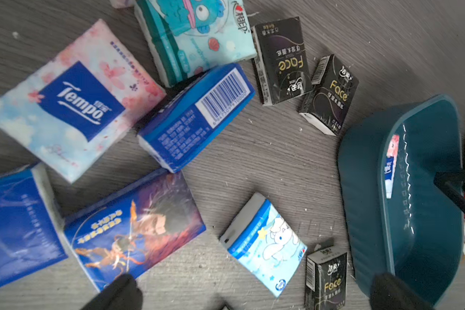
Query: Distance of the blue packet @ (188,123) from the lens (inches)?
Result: 6 inches
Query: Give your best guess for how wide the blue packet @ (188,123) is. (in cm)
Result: 3 centimeters
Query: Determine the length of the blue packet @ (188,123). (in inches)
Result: 3 inches
